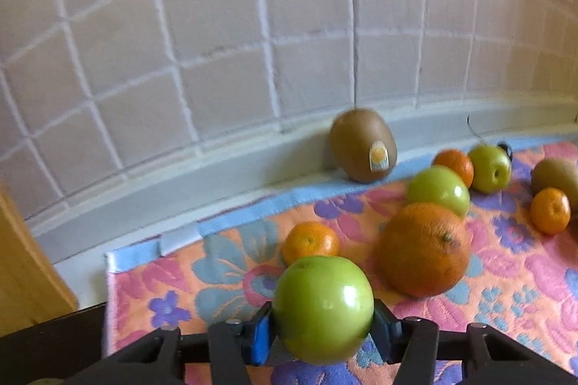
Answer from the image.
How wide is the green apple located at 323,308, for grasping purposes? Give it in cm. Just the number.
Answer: 4.4
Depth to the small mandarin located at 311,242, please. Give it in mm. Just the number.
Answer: 187
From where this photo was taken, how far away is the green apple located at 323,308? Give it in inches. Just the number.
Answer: 4.6
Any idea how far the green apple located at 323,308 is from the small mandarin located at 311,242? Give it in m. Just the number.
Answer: 0.075
